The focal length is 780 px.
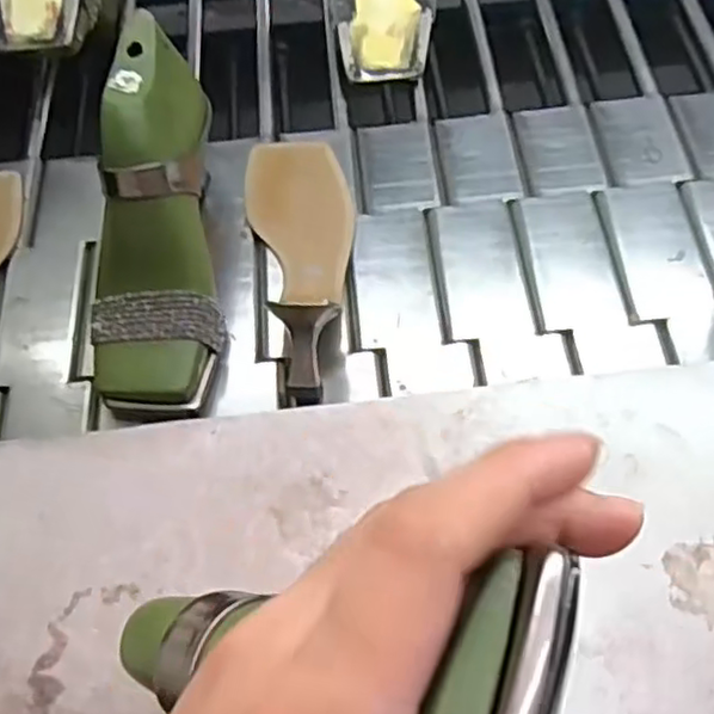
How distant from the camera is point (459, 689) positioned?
13.8 cm

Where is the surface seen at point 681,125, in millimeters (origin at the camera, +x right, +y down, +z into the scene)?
(253, -177, 635)

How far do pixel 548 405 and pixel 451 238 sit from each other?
19.1cm

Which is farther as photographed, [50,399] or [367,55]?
[367,55]

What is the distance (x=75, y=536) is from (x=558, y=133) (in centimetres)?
48.0

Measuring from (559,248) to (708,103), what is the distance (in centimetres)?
20.1

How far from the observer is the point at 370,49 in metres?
0.674

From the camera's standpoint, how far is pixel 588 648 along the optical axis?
1.163ft

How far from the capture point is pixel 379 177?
2.048ft

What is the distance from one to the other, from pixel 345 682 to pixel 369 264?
0.460 m

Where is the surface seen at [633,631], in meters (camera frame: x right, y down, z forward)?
(0.133, 0.132, 0.360)

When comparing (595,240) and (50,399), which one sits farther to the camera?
(595,240)

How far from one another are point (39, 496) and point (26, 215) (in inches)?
11.43

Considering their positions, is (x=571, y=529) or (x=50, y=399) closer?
(x=571, y=529)

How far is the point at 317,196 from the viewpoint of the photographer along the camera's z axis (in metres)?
0.602

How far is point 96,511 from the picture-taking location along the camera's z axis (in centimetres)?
39.7

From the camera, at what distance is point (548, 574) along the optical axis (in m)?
0.147

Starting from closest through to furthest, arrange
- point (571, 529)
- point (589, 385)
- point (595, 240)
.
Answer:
point (571, 529) < point (589, 385) < point (595, 240)

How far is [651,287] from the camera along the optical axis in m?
0.551

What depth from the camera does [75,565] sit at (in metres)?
0.382

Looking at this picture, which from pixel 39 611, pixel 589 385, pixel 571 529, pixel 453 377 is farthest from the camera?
pixel 453 377

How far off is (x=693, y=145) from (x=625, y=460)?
319 mm

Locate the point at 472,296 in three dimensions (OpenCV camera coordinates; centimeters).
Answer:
(8.1, -4.0, 55.3)
